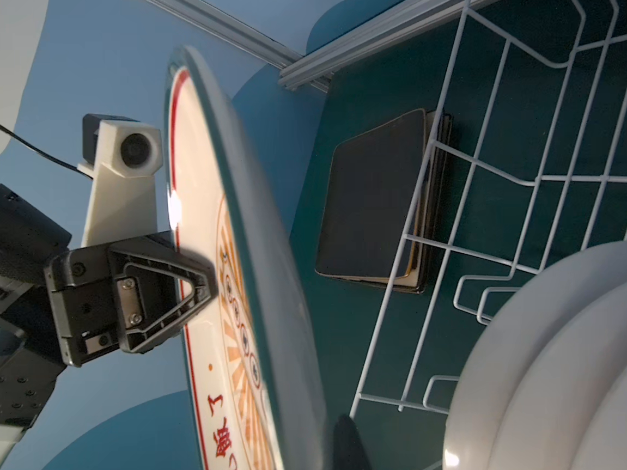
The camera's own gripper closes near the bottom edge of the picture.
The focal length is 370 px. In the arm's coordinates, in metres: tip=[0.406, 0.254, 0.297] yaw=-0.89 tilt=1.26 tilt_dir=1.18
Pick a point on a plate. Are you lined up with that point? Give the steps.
Plate: at (571, 283)
Going straight down, the gripper lands at: (531, 438)
Offset right in the picture ≈ 0.024 m
Offset up in the picture ≈ 0.058 m
Picture right, in the arm's axes = (cos(yaw), sin(yaw)) = (cos(-0.89), sin(-0.89)) = (0.629, -0.777)
Picture up, in the arm's axes = (-sin(yaw), cos(yaw)) = (0.777, 0.629)
Move = offset right × picture right + offset up × picture up = 0.024 × (0.629, -0.777) + 0.058 × (0.777, 0.629) = (0.060, 0.018) m
New position = tip + move = (0.406, 0.254) + (0.060, 0.018) = (0.466, 0.272) m
Distance to move = √(0.060² + 0.018²) = 0.063 m
Lined up (within 0.02 m)? 0.063 ≥ 0.02, so no
